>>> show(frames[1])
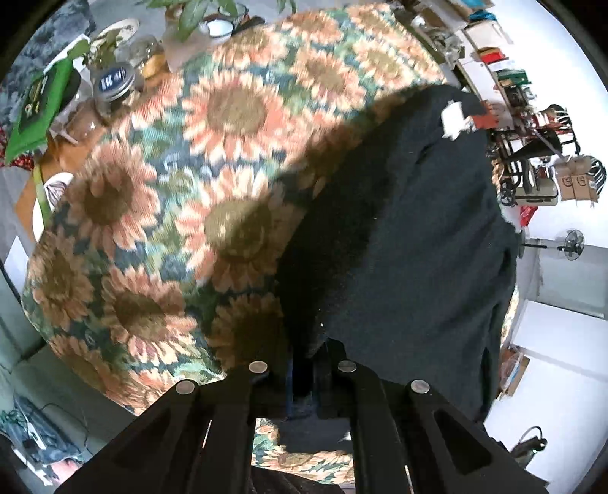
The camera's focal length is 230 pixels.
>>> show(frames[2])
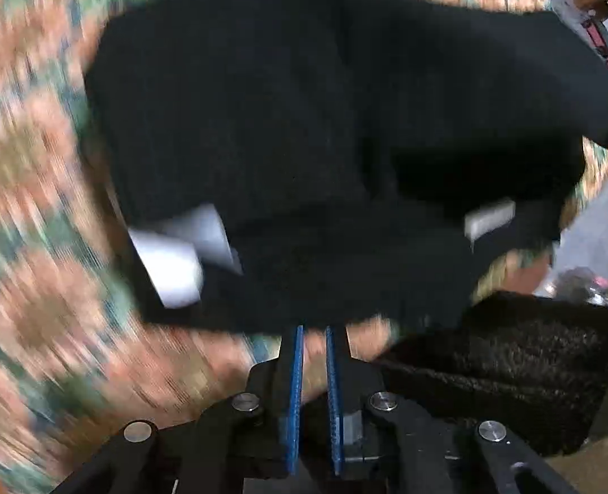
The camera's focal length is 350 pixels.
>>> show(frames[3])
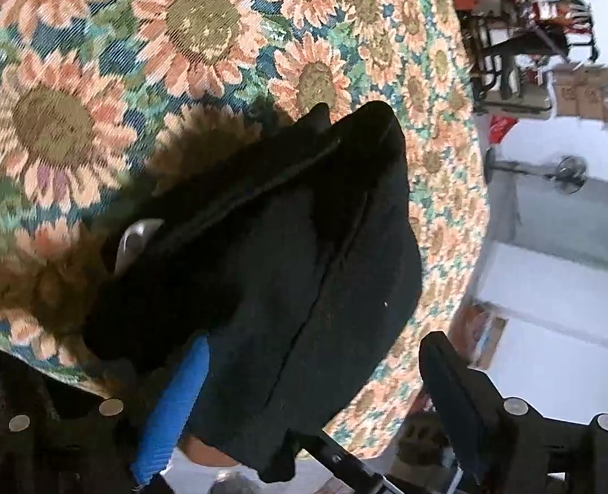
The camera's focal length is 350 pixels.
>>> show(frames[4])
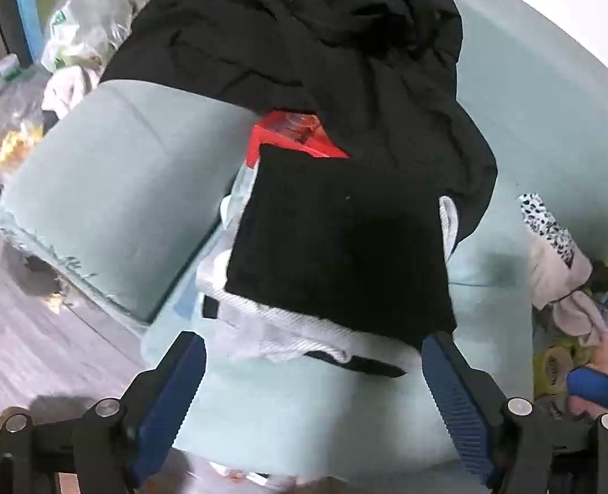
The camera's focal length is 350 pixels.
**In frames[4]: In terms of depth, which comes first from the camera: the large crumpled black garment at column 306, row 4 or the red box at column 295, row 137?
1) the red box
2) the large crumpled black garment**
2) the large crumpled black garment

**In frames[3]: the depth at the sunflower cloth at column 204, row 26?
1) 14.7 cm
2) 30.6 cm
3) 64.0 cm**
1) 14.7 cm

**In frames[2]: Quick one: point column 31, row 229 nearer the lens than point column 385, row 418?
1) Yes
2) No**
2) No

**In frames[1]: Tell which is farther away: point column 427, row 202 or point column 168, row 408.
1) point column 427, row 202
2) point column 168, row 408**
1) point column 427, row 202

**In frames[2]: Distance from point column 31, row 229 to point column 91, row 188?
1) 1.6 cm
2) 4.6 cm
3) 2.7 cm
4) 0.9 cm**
2) 4.6 cm

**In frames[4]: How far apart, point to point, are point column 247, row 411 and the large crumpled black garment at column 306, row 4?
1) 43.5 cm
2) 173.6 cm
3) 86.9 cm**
1) 43.5 cm

